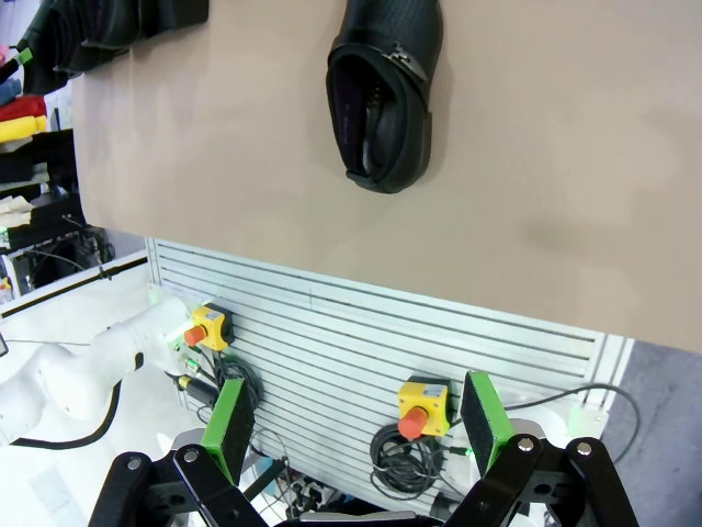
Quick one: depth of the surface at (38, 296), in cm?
Maybe 93.8 cm.

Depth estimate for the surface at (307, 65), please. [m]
It's 0.419 m away.

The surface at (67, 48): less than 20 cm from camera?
Nope.

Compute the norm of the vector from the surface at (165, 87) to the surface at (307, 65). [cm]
Just about 28.4 cm.

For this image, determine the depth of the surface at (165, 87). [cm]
The camera is 54.5 cm from the surface at (165, 87).

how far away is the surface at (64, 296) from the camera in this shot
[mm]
Depth: 961 mm.

